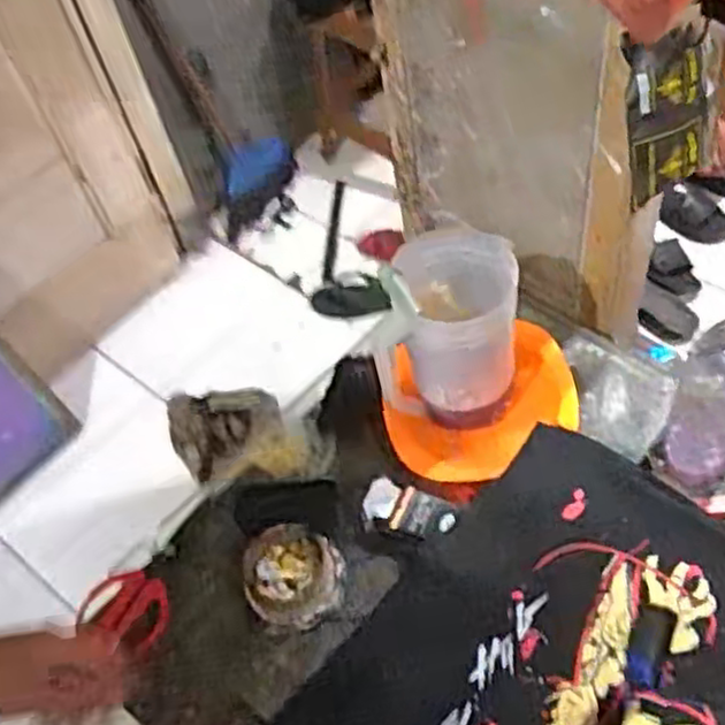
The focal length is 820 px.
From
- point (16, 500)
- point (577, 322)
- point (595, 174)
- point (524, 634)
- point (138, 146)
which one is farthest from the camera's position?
point (138, 146)

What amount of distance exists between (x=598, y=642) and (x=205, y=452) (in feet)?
3.08

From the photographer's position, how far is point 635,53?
2.410 ft

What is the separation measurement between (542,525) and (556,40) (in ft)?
1.72

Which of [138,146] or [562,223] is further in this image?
[138,146]

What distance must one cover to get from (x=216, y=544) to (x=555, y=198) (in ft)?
1.93

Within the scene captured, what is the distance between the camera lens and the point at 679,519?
2.648 feet

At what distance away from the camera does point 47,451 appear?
1953 millimetres

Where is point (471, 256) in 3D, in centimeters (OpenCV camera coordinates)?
(12.5, -12.0, 90.8)

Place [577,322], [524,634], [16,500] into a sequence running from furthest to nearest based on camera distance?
[16,500], [577,322], [524,634]

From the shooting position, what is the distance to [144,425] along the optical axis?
6.763 feet

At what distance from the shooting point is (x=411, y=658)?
77.4cm

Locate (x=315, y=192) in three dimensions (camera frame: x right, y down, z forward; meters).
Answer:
(-0.126, -0.508, 2.497)

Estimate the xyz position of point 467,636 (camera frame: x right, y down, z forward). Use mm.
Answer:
(102, 261, 769)

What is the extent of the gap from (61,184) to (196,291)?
0.47 m

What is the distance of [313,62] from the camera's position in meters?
2.54

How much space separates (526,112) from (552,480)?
455mm

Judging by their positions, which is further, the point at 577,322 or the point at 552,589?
the point at 577,322

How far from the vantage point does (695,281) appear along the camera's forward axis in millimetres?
1988

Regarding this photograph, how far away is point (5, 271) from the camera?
6.371 ft

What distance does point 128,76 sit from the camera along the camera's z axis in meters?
2.10

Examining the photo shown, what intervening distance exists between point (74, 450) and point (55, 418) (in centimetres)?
10.6

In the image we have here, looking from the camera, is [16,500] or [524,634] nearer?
[524,634]
